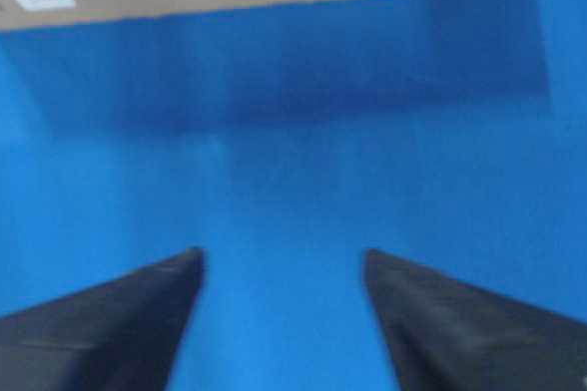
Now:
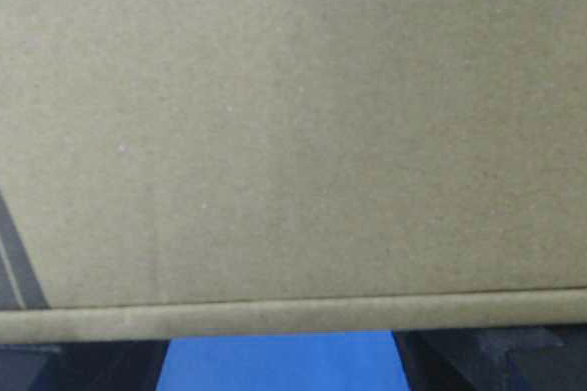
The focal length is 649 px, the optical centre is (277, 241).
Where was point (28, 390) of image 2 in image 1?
on the gripper
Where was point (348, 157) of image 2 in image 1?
out of view
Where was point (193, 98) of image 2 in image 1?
out of view
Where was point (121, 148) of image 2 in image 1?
out of view
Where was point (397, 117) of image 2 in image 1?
out of view
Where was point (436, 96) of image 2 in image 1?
out of view
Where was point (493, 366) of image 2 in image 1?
on the gripper
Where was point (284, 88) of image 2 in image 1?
out of view
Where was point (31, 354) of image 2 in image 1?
on the gripper
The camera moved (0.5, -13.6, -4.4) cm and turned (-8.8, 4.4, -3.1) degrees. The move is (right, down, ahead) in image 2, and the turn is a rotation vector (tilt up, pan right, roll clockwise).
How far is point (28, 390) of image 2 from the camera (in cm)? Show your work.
Match in image 1: it moves with the camera, so can't triangulate
Depth by eye ≈ 8.0 cm
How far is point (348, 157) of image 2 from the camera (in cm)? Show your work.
Match in image 1: out of view, so can't triangulate
Depth by eye ≈ 7.5 cm
